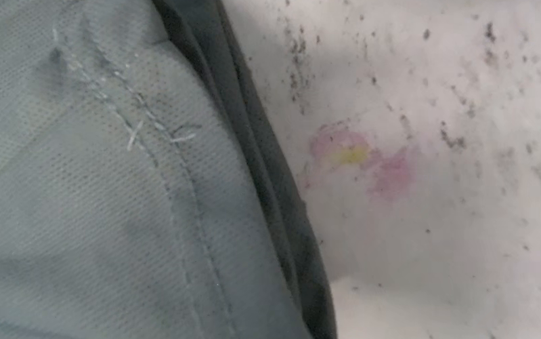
Distance of the surface at [185, 34] from the lens (millimeters)? Reply in plain English.
Answer:
Close to 126 millimeters.
Could you work out the distance between the surface at [379, 161] and the surface at [57, 228] (millimeters)? Reply in plain English.
Answer:
Around 96 millimeters.
distance from the surface at [14, 219] to the surface at [437, 169] (millimeters)? Reply in plain English.
Answer:
Around 125 millimeters, point to point.
Distance between the surface at [416, 158] and the surface at [430, 51] please
I need it in millimeters. Reply in plain English.
Answer:
Roughly 25 millimeters.
I wonder if the surface at [379, 161] is further away from the camera than the surface at [14, 219].
Answer:
No
Taking the surface at [430, 51] as the closer one, how much farther is the surface at [57, 228] (millimeters)? Reply in plain English.
Answer:
30 millimeters.
What is the depth value of the surface at [416, 158] (millimeters)? Reply in plain English.
Answer:
About 113 millimeters.
Please report the distance between the lens and the surface at [437, 169]. I need it in millimeters. Reply in plain English.
Answer:
I'd say 112 millimeters.
